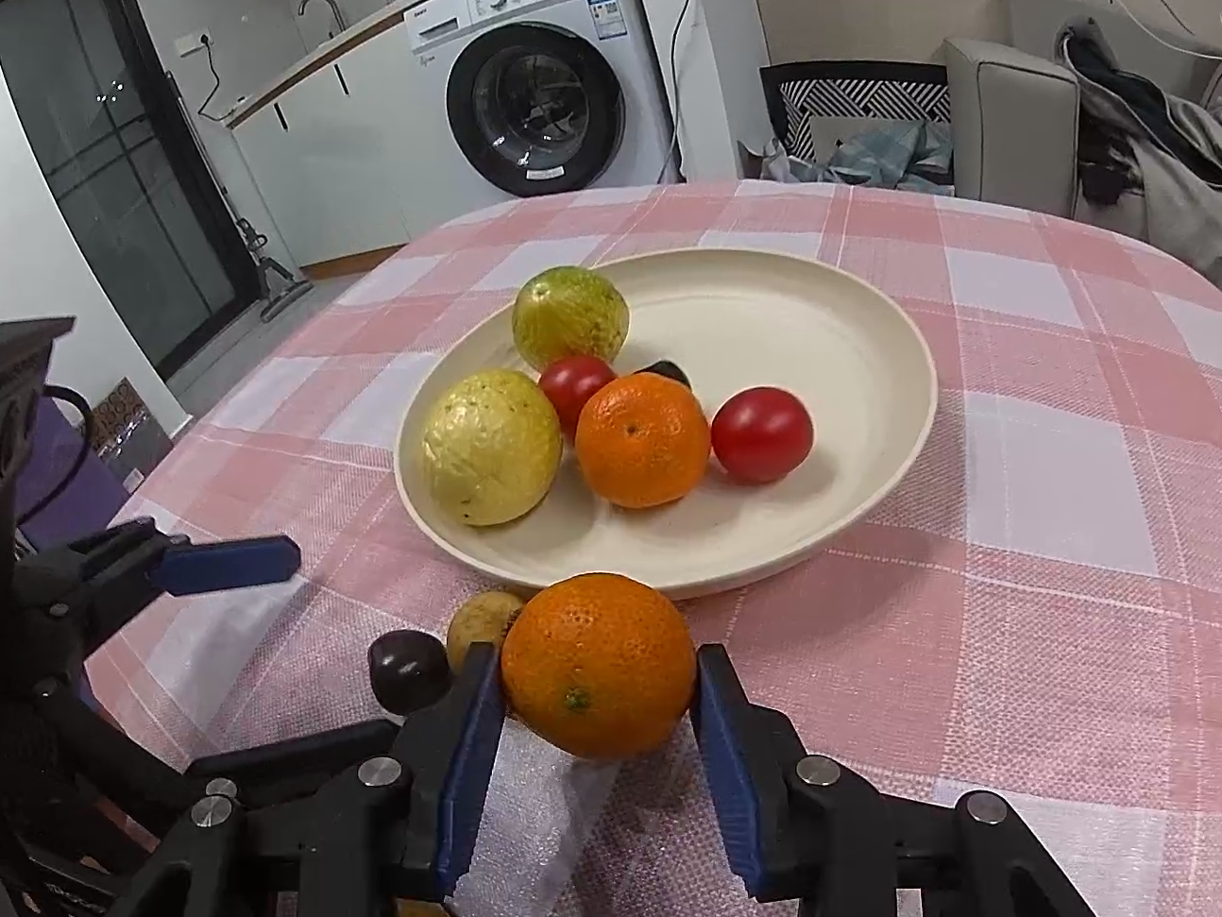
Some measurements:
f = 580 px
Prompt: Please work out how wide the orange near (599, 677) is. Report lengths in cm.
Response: My estimate is 3.9 centimeters.

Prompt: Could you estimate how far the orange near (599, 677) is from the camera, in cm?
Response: Approximately 10.5 centimeters.

